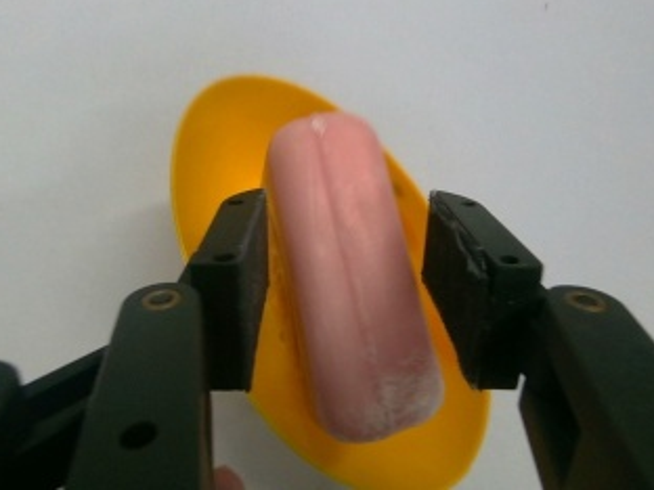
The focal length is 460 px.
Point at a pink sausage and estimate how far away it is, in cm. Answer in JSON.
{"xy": [376, 380], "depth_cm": 10.4}
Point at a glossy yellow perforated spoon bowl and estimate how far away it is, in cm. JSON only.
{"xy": [240, 109], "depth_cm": 14.2}
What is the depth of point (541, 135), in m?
0.224
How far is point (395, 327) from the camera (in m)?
0.108
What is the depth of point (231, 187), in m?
0.146
